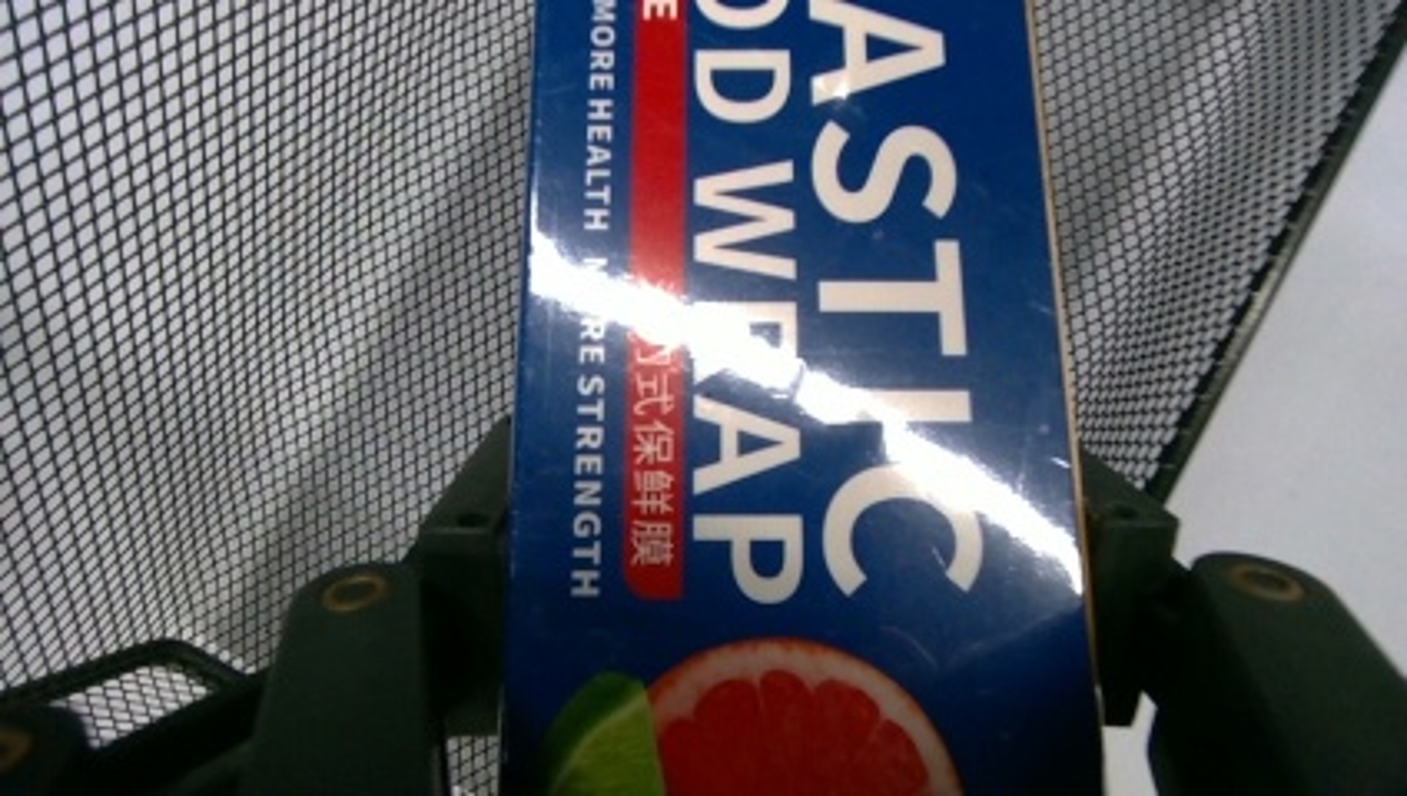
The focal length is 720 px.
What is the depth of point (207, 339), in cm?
20.0
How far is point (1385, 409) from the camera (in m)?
0.170
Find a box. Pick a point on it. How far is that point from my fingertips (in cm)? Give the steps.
Where the fingertips would meet: at (759, 439), depth: about 11.2 cm
Box: at (798, 572), depth: about 6.0 cm
Ahead = object depth - fingertip depth = 6.0 - 11.2 = -5.2 cm
Right of the fingertips: about -0.1 cm
Down from the fingertips: about 0.8 cm
Total distance = sqrt(ahead^2 + right^2 + down^2) = sqrt((-5.2)^2 + (-0.1)^2 + 0.8^2) = 5.3 cm
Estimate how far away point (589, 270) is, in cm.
6.5
